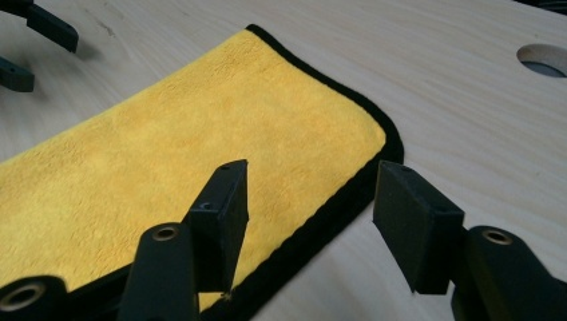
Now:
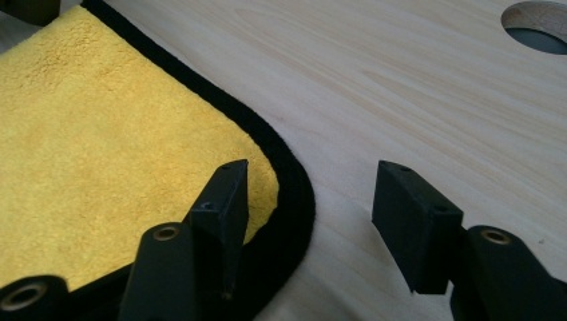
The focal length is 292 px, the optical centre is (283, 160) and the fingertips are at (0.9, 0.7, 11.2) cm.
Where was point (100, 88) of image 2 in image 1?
[260, 80]
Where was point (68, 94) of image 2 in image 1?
[241, 81]
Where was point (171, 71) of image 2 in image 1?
[307, 72]
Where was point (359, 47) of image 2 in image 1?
[421, 66]
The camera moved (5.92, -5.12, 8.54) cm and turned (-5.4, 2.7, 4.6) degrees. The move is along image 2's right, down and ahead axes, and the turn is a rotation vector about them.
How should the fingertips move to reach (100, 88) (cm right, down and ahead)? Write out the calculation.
Same point in image 1: (260, 80)
Lens distortion: small
Corrected for the turn = (260, 80) rotated by (5.4, -2.7, -4.6) degrees = (237, 52)
Shift in x = 237 - 100 = 137 px
Pixels from centre = 237 - 283 = -46 px
Depth = (focal length * move right - pixels from centre * move ahead) / shift = (292 * 5.92 - (-46) * 8.54) / 137 = (1728.64 - (-392.84)) / 137 = 2121.48 / 137 = 15.5 cm
Right of the camera = (x - centre x) * depth / focal length = (100 - 283) * 15.5 / 292 = -9.7 cm
Down from the camera = (y - centre y) * depth / focal length = (88 - 160) * 15.5 / 292 = -3.8 cm
Offset = (right, down, depth) - fingertips = (-9.7, -3.8, 15.5) - (0.9, 0.7, 11.2) = (-10.6, -4.5, 4.3) cm
Between the fingers? no
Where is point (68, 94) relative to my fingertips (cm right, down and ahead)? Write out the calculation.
Same point in image 1: (241, 81)
Lens distortion: small
Corrected for the turn = (241, 81) rotated by (5.4, -2.7, -4.6) degrees = (218, 54)
Shift in x = 218 - 68 = 150 px
Pixels from centre = 218 - 283 = -65 px
Depth = (focal length * move right - pixels from centre * move ahead) / shift = (292 * 5.92 - (-65) * 8.54) / 150 = (1728.64 - (-555.1)) / 150 = 2283.74 / 150 = 15.2 cm
Right of the camera = (x - centre x) * depth / focal length = (68 - 283) * 15.2 / 292 = -11.2 cm
Down from the camera = (y - centre y) * depth / focal length = (94 - 160) * 15.2 / 292 = -3.4 cm
Offset = (right, down, depth) - fingertips = (-11.2, -3.4, 15.2) - (0.9, 0.7, 11.2) = (-12.1, -4.1, 4.0) cm
Between the fingers? no
